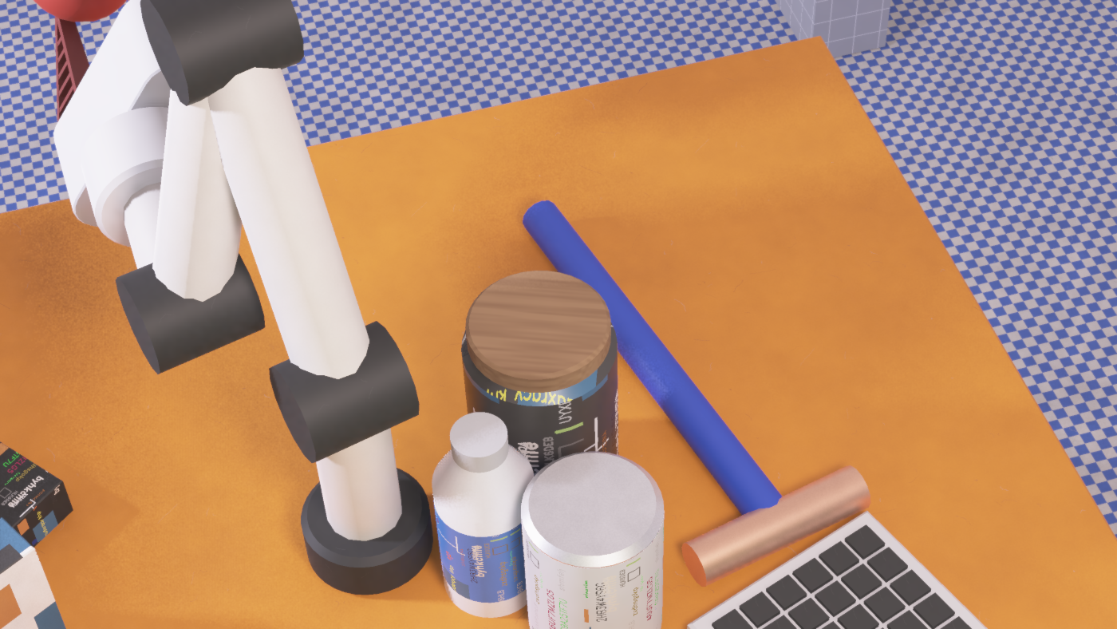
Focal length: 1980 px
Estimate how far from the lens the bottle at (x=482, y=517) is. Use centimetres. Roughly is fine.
104
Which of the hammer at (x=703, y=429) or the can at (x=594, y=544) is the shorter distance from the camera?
can
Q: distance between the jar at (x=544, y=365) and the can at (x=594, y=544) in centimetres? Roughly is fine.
10
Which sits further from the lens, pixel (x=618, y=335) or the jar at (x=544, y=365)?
pixel (x=618, y=335)
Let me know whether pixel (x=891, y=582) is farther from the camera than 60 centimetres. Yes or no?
yes
